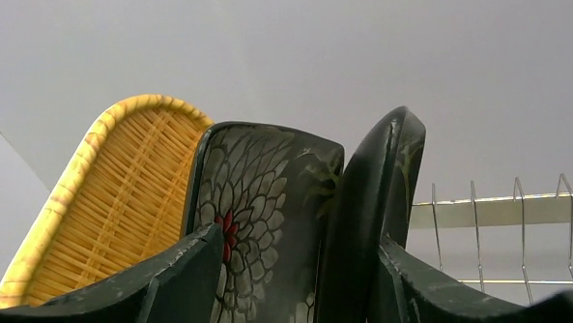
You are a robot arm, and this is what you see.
How much farther forward along the gripper's pointing direction is the rack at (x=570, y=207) than the fingertips? Use mm. Along the gripper's pointing direction, the rack lies ahead of the fingertips by 89 millimeters.
In this wrist-cam shot, is the rack on the left or the right side of the fingers? The side of the gripper that the rack is on is the right.
